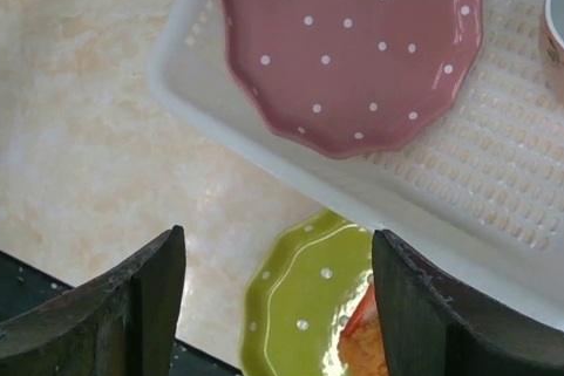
Prompt: For someone facing the lens head-on, which arm, left or right, would have to reach across their body to touch the basket at (558, 202)?
Response: Right

Prompt: If we cropped this photo down to only its left half, would the part of the basket at (558, 202) still be in it?
Response: No

